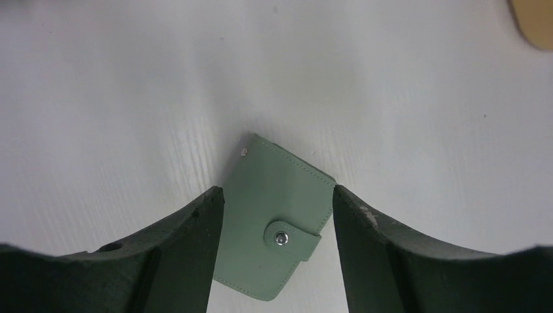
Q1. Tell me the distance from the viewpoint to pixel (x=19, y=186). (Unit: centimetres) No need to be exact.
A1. 19 cm

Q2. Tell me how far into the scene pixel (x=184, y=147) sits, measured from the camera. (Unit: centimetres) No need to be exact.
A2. 20 cm

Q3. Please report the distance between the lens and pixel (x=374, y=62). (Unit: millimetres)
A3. 210 mm

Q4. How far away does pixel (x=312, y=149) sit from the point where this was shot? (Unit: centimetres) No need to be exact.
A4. 21 cm

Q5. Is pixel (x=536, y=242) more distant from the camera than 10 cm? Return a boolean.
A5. True

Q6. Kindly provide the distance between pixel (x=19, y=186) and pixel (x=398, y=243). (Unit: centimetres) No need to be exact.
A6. 24 cm

